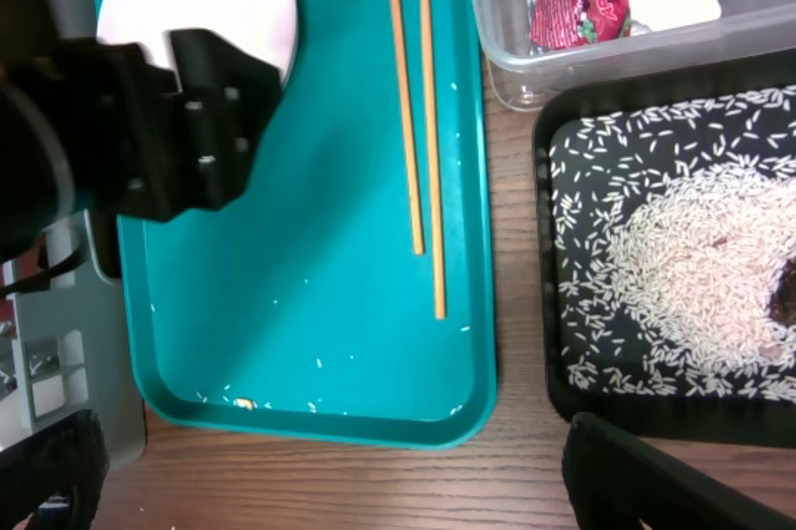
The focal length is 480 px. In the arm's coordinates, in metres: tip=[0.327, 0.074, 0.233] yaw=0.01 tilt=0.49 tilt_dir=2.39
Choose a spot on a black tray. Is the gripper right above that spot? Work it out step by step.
Black tray: at (725, 420)
Spot straight below the gripper: (466, 283)
Error right in the picture ≈ 0.142 m
Error up in the picture ≈ -0.067 m
Picture right, in the arm's axes = (cos(yaw), sin(yaw)) = (cos(0.01), sin(0.01)) = (1.000, 0.010)
Picture up, in the arm's axes = (-sin(yaw), cos(yaw)) = (-0.010, 1.000)
Move = error right × picture right + error up × picture up = 0.142 × (1.000, 0.010) + (-0.067) × (-0.010, 1.000) = (0.143, -0.066) m
New position = tip + move = (0.327, 0.074) + (0.143, -0.066) = (0.470, 0.008) m
Distance to move = √(0.143² + (-0.066)²) = 0.157 m
Lined up (within 0.02 m)? 0.157 ≥ 0.02, so no
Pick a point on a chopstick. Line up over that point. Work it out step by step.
Chopstick: at (400, 47)
Spot straight below the gripper: (466, 283)
Error right in the picture ≈ -0.046 m
Error up in the picture ≈ 0.154 m
Picture right, in the arm's axes = (cos(yaw), sin(yaw)) = (cos(0.01), sin(0.01)) = (1.000, 0.010)
Picture up, in the arm's axes = (-sin(yaw), cos(yaw)) = (-0.010, 1.000)
Move = error right × picture right + error up × picture up = -0.046 × (1.000, 0.010) + 0.154 × (-0.010, 1.000) = (-0.048, 0.154) m
New position = tip + move = (0.327, 0.074) + (-0.048, 0.154) = (0.279, 0.228) m
Distance to move = √((-0.048)² + 0.154²) = 0.161 m
Already lined up (within 0.02 m)? 0.161 ≥ 0.02, so no
